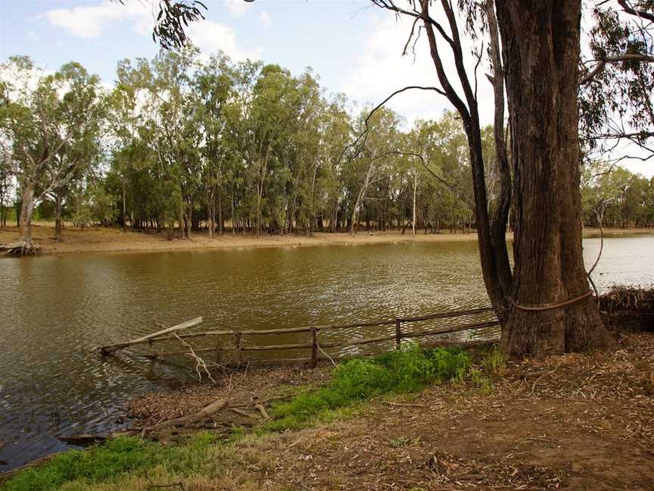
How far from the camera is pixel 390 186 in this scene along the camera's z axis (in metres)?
68.2

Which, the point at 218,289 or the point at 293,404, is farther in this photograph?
the point at 218,289

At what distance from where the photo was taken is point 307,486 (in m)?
3.94

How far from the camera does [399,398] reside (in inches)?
250

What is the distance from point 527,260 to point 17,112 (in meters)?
41.8

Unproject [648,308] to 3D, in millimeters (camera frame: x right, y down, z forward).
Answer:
(6344, 1248, 8570)

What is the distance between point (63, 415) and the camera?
310 inches

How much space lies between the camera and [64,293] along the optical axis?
64.5 feet

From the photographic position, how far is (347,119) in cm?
5775

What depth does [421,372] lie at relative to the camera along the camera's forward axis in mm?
7051

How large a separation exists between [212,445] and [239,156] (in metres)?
47.4

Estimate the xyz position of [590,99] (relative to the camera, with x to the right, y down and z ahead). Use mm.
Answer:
(7083, -3913, 11656)

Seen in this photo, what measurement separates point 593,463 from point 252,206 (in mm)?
50199

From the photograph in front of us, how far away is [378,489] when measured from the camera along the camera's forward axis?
3.71 meters

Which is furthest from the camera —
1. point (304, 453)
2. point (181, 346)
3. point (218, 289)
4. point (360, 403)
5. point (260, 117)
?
point (260, 117)

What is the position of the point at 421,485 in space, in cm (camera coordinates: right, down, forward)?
(80, 202, 365)

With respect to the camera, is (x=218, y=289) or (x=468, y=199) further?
(x=218, y=289)

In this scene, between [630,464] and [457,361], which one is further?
[457,361]

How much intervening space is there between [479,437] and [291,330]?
17.7 ft

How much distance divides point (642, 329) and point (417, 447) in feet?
21.5

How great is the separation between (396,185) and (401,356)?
5652cm

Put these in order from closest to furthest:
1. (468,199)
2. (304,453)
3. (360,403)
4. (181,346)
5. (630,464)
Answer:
(630,464)
(304,453)
(360,403)
(468,199)
(181,346)

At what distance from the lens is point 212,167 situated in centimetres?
4800
